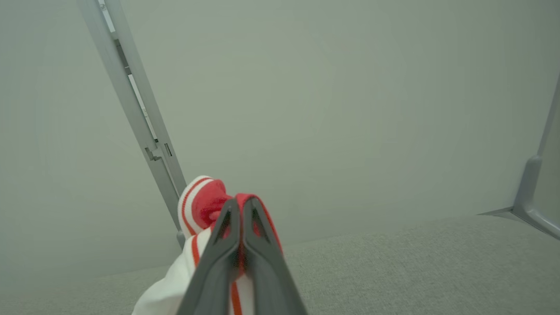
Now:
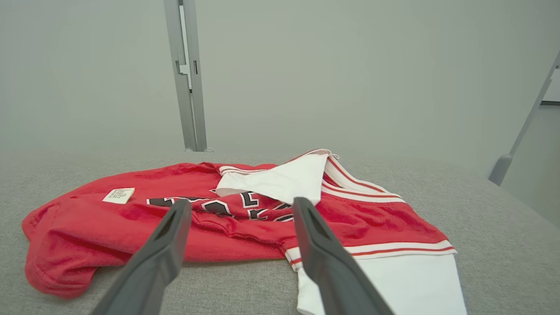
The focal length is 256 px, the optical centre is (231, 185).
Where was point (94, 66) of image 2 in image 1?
[57, 172]
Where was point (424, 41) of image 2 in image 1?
[413, 66]
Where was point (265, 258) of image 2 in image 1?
out of view
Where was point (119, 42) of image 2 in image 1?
[78, 143]
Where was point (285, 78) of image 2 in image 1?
[268, 139]
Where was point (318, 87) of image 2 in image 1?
[306, 140]
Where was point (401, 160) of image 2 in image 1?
[438, 238]
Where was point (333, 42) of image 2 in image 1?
[311, 91]
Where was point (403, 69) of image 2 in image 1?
[397, 100]
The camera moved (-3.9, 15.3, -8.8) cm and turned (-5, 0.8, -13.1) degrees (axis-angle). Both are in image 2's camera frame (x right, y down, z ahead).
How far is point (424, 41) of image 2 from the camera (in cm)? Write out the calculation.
Same point in image 1: (413, 66)
Lens distortion: too large to triangulate
Depth by eye ≈ 63.1 cm
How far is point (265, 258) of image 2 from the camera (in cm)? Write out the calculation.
Same point in image 1: out of view, so can't triangulate
Depth by eye ≈ 24.4 cm
